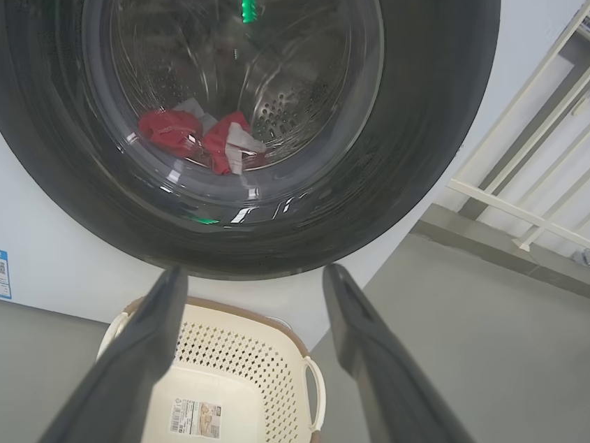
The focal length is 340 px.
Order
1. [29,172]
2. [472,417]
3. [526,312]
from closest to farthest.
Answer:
[29,172]
[472,417]
[526,312]

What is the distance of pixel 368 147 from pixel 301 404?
35.9 centimetres

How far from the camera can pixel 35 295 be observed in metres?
0.491

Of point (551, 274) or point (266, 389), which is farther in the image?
point (551, 274)

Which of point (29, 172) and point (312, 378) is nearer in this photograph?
point (29, 172)

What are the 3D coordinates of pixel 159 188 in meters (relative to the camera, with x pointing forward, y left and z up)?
(0.400, 0.165, 0.041)

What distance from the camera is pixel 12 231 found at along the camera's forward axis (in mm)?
418

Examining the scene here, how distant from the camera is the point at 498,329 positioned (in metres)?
1.117

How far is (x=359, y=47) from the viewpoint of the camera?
357 millimetres

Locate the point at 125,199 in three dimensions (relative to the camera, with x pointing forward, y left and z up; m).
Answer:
(0.379, 0.198, 0.026)

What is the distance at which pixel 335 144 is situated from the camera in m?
0.409

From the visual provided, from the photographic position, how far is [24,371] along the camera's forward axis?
44.3 cm

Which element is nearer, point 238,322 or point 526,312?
point 238,322

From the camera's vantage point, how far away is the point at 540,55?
1.217 feet

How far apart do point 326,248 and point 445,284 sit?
36.09 inches

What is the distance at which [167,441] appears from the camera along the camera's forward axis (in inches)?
18.00

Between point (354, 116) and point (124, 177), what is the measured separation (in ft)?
0.889

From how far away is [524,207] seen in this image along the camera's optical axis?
161.0 cm

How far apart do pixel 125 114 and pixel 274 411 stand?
0.480m

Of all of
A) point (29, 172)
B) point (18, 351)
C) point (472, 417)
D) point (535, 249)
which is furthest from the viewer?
point (535, 249)

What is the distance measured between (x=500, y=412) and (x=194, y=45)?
0.982 meters

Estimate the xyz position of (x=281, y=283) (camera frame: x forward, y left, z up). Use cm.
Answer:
(52.2, 2.1, -9.4)

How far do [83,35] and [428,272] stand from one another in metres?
1.186
